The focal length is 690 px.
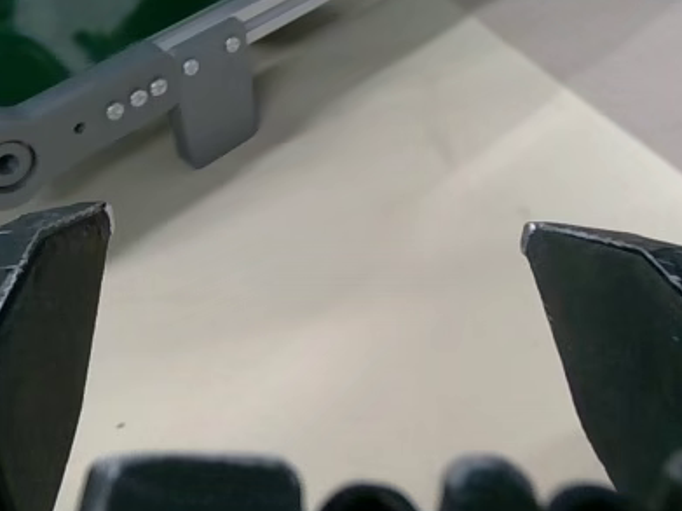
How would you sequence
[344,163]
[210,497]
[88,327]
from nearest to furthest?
1. [210,497]
2. [88,327]
3. [344,163]

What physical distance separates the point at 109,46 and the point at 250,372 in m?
0.14

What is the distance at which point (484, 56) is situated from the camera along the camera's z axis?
372 mm

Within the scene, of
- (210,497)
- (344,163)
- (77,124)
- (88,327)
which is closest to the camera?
(210,497)

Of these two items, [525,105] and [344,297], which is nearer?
[344,297]

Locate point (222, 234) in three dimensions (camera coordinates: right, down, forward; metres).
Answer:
(-0.051, -0.009, 0.292)

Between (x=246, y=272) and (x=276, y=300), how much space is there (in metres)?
0.02

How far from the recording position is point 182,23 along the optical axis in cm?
27.7

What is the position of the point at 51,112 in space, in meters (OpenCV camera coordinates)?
(-0.105, -0.052, 0.238)

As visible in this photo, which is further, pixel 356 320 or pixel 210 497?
pixel 356 320

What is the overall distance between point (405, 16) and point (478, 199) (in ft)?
0.49

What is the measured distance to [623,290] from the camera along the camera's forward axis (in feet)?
0.27

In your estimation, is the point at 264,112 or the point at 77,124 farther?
the point at 264,112

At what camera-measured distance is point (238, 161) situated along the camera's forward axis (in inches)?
12.63

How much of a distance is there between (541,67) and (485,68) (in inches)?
1.15

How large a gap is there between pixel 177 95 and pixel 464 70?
0.532 feet

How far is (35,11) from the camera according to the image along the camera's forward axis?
0.28 m

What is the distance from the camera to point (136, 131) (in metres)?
0.33

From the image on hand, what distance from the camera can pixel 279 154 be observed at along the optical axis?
323mm

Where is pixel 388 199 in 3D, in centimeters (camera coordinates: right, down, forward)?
(2.1, -2.5, 30.5)

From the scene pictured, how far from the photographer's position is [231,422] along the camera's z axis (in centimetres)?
23.8

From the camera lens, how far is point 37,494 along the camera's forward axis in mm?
69

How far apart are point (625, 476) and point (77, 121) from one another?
0.22m
